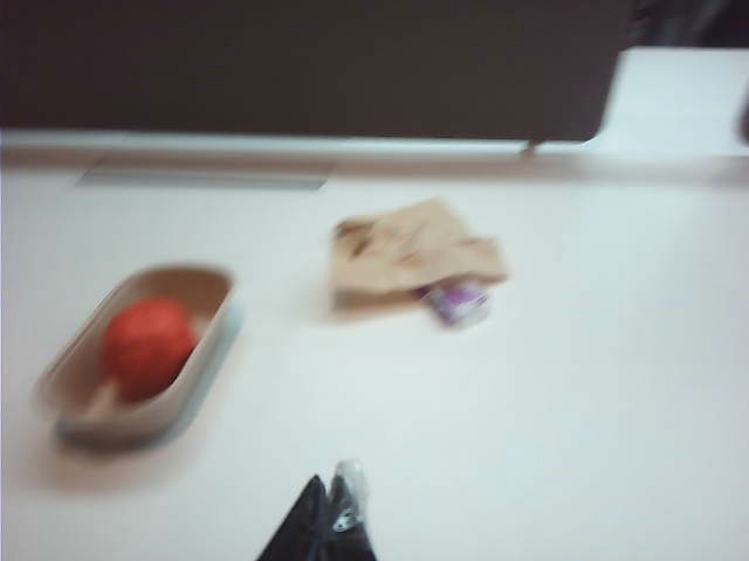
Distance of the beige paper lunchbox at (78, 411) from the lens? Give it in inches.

The camera is 15.0 in from the beige paper lunchbox at (78, 411).

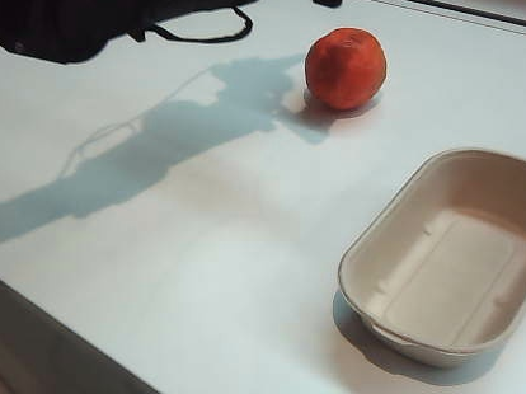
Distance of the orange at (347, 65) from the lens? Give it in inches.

The camera is 20.6 in from the orange at (347, 65).

